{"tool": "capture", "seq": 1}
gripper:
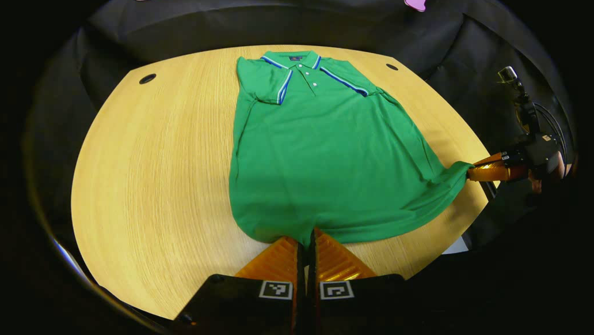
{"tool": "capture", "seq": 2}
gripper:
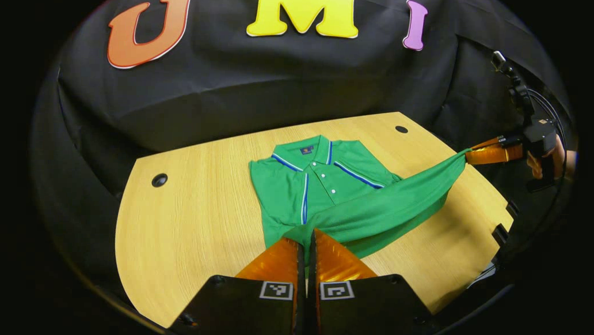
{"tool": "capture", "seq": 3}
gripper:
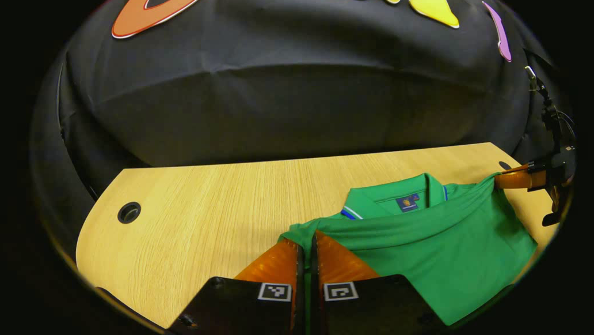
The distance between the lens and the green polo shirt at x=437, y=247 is 14.4 centimeters.
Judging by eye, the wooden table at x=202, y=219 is 20.9 centimeters from the camera.
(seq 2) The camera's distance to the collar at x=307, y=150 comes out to 50.5 centimeters.
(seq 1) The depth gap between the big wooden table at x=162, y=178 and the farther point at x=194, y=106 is 7.6 centimeters.
